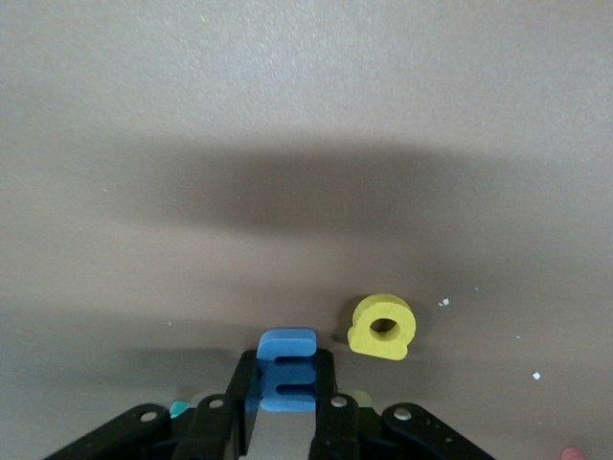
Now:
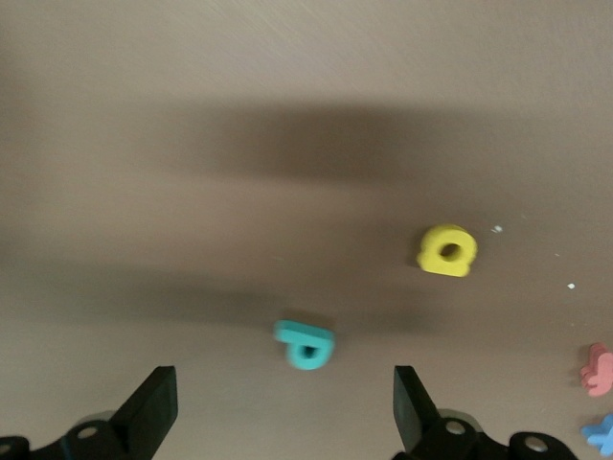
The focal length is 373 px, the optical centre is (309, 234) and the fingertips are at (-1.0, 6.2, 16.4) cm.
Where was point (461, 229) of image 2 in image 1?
[401, 301]
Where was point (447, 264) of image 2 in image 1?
[381, 343]
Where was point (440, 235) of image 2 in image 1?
[372, 308]
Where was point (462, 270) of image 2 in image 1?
[398, 352]
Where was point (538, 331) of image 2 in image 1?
[497, 428]
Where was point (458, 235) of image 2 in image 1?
[394, 309]
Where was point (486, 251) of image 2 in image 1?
[427, 329]
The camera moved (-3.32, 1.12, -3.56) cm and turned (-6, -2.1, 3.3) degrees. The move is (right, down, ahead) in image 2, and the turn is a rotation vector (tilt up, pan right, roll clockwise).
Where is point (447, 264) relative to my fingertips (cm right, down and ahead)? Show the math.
In image 1: (381, 343)
Lens distortion: small
Corrected for the turn = (381, 343) rotated by (6, 2.1, -3.3) degrees = (398, 298)
Shift in x = 398 - 447 = -49 px
Pixels from centre = 398 - 309 = 89 px
Depth = (focal length × move right - pixels from centre × move ahead) / shift = (373 × (-3.32) - 89 × (-3.56)) / (-49) = (-1238.36 - (-316.84)) / (-49) = -921.52 / (-49) = 18.8 cm
Right of the camera = (x - centre x) × depth / focal length = (447 - 309) × 18.8 / 373 = 7.0 cm
Down from the camera = (y - centre y) × depth / focal length = (264 - 234) × 18.8 / 373 = 1.5 cm
Offset = (right, down, depth) - fingertips = (7.0, 1.5, 18.8) - (-1.0, 6.2, 16.4) = (8.0, -4.7, 2.4) cm
If I closed now, would that point be between the fingertips? no
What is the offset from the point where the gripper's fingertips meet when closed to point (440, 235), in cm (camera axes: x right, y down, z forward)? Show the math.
In image 1: (372, 308)
Lens distortion: small
Corrected for the turn = (372, 308) rotated by (6, 2.1, -3.3) degrees = (388, 264)
Shift in x = 388 - 440 = -52 px
Pixels from centre = 388 - 309 = 79 px
Depth = (focal length × move right - pixels from centre × move ahead) / shift = (373 × (-3.32) - 79 × (-3.56)) / (-52) = (-1238.36 - (-281.24)) / (-52) = -957.12 / (-52) = 18.4 cm
Right of the camera = (x - centre x) × depth / focal length = (440 - 309) × 18.4 / 373 = 6.5 cm
Down from the camera = (y - centre y) × depth / focal length = (235 - 234) × 18.4 / 373 = 0.0 cm
Offset = (right, down, depth) - fingertips = (6.5, 0.0, 18.4) - (-1.0, 6.2, 16.4) = (7.5, -6.2, 2.0) cm
If I closed now, would that point be between the fingertips? no
